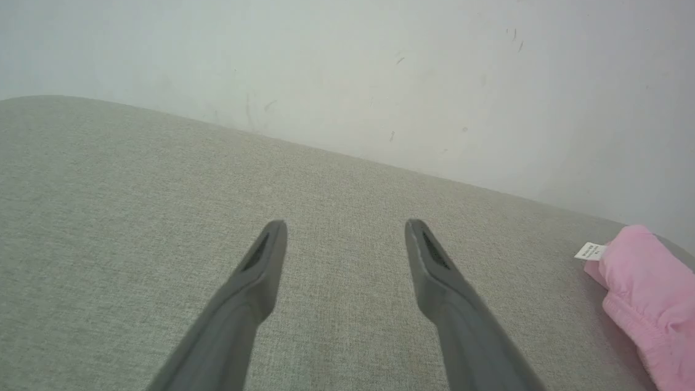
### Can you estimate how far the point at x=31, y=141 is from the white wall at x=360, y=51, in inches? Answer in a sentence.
The distance separating the white wall at x=360, y=51 and the point at x=31, y=141 is roughly 16.6 inches.

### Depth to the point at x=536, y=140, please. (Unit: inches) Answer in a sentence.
The camera sees the point at x=536, y=140 at a depth of 21.7 inches.

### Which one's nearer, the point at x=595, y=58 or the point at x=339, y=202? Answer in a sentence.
Between the point at x=339, y=202 and the point at x=595, y=58, the nearer to the camera turns out to be the point at x=339, y=202.

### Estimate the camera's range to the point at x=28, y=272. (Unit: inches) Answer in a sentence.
The camera sees the point at x=28, y=272 at a depth of 6.8 inches.

